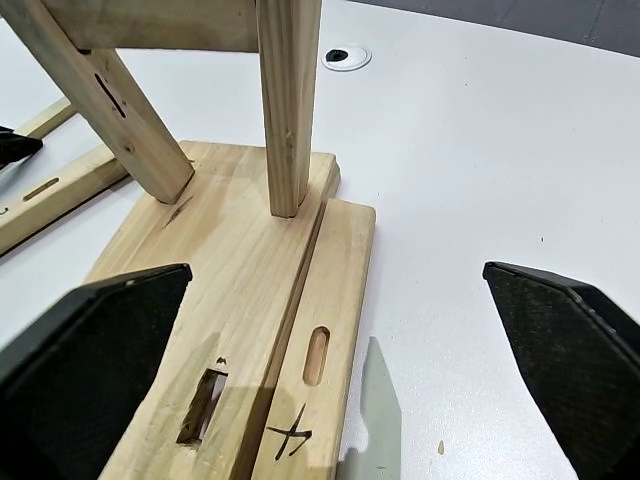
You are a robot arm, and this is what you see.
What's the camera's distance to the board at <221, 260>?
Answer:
About 19.7 cm.
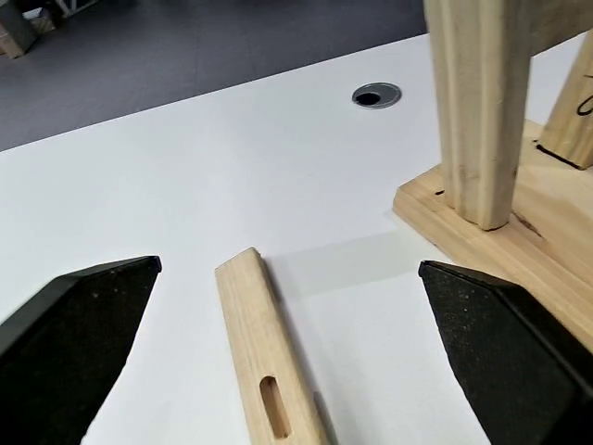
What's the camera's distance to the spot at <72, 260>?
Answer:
About 26.1 cm.
